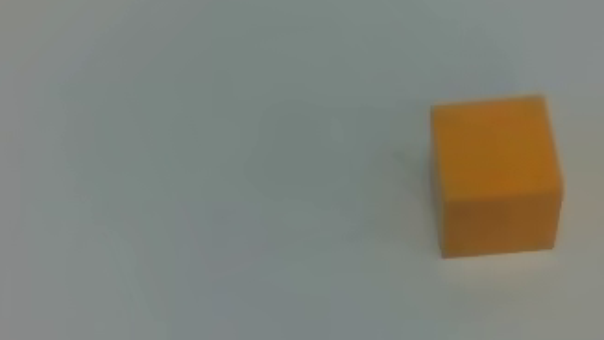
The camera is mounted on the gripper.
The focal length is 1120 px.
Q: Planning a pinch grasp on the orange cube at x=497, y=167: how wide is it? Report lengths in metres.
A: That'd be about 0.041 m.
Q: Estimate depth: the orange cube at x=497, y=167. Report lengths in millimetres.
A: Maybe 364 mm.
